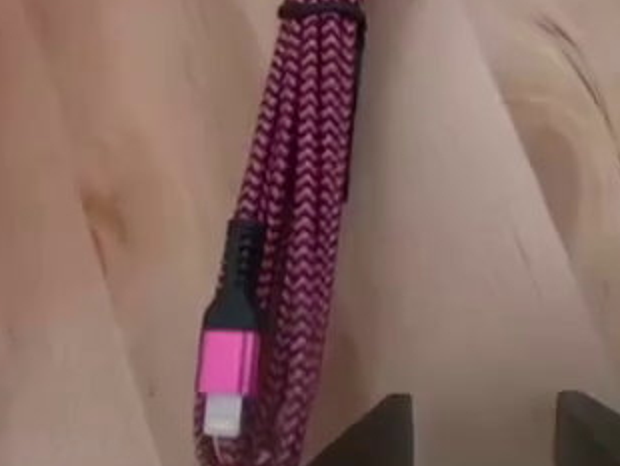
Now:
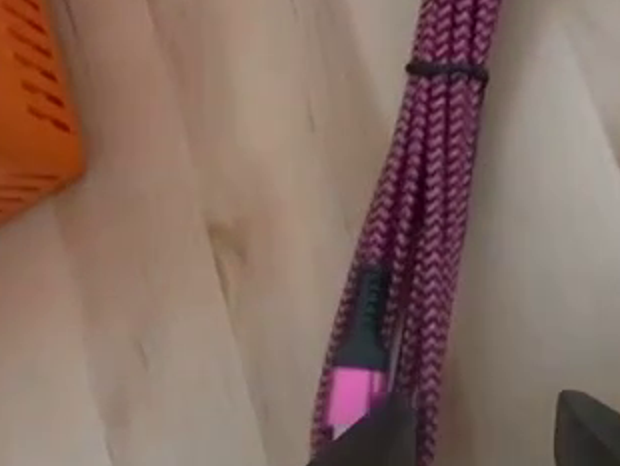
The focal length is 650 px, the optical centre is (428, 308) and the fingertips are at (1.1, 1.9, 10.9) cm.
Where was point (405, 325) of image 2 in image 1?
[282, 284]
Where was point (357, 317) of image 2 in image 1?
[229, 275]
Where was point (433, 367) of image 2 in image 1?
[316, 330]
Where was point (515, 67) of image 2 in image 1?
[394, 11]
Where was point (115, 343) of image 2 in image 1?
out of view
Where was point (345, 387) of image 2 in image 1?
[215, 350]
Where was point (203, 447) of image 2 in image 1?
[85, 436]
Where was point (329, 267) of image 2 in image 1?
[214, 238]
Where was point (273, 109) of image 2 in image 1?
[147, 68]
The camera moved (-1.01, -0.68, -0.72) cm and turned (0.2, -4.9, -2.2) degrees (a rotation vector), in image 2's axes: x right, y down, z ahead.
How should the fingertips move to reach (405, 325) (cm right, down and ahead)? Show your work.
Same point in image 1: (282, 284)
Lens distortion: small
Corrected for the turn = (282, 284) rotated by (-0.2, 4.9, 2.2) degrees = (340, 282)
Parallax in x = 340 − 405 = -65 px
Pixels from centre = 340 − 428 = -88 px
Depth = (focal length × move right − pixels from centre × move ahead) / parallax = (650 × (-1.01) − (-88) × (-0.72)) / (-65) = (-656.5 − 63.36) / (-65) = -719.86 / (-65) = 11.1 cm
Right of the camera = (x − centre x) × depth / focal length = (405 − 428) × 11.1 / 650 = -0.4 cm
Down from the camera = (y − centre y) × depth / focal length = (325 − 308) × 11.1 / 650 = 0.3 cm
From the fingertips = (right, down, depth) − fingertips = (-0.4, 0.3, 11.1) − (1.1, 1.9, 10.9) = (-1.5, -1.6, 0.2) cm
Between the fingers? maybe
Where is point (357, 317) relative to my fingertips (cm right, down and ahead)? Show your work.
Same point in image 1: (229, 275)
Lens distortion: small
Corrected for the turn = (229, 275) rotated by (-0.2, 4.9, 2.2) degrees = (290, 272)
Parallax in x = 290 − 357 = -67 px
Pixels from centre = 290 − 428 = -138 px
Depth = (focal length × move right − pixels from centre × move ahead) / parallax = (650 × (-1.01) − (-138) × (-0.72)) / (-67) = (-656.5 − 99.36) / (-67) = -755.86 / (-67) = 11.3 cm
Right of the camera = (x − centre x) × depth / focal length = (357 − 428) × 11.3 / 650 = -1.2 cm
Down from the camera = (y − centre y) × depth / focal length = (317 − 308) × 11.3 / 650 = 0.2 cm
From the fingertips = (right, down, depth) − fingertips = (-1.2, 0.2, 11.3) − (1.1, 1.9, 10.9) = (-2.3, -1.7, 0.4) cm
Between the fingers? maybe
